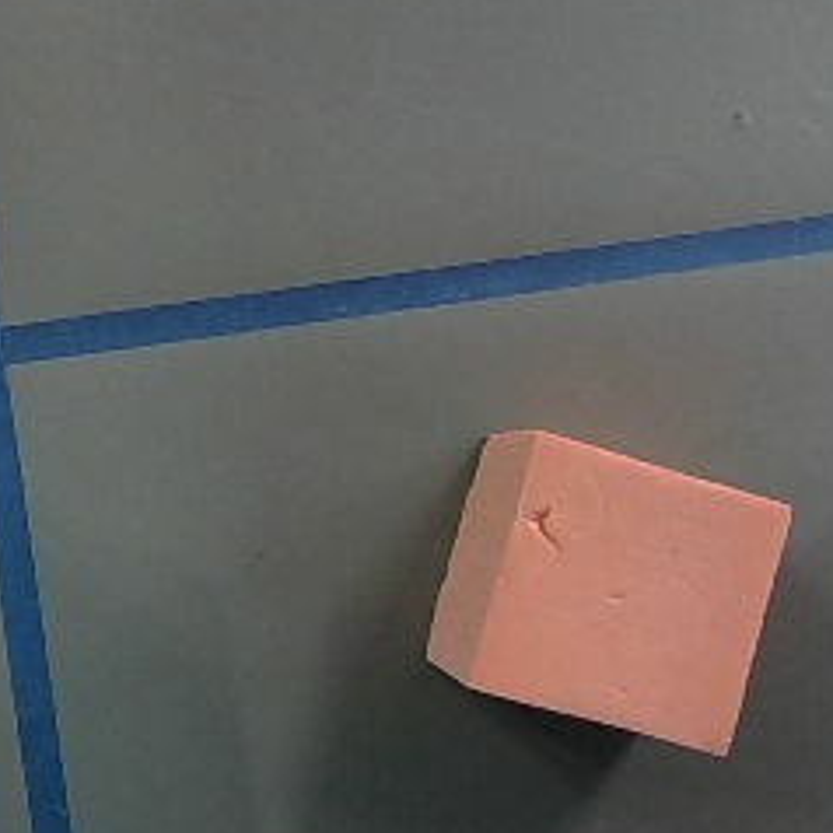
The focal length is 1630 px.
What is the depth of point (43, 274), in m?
0.417
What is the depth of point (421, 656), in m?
0.423
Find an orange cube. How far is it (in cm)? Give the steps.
Pixel: (607, 582)
Opposite edges: (457, 546), (757, 628)
Size in the image = sqrt((757 - 457)^2 + (628 - 546)^2) = 311 px
Physical size: about 7.3 cm
Distance from the camera = focal length * physical size / size in the image = 1630 * 7.3 / 311 = 38.3 cm
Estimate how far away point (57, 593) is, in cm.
41.5
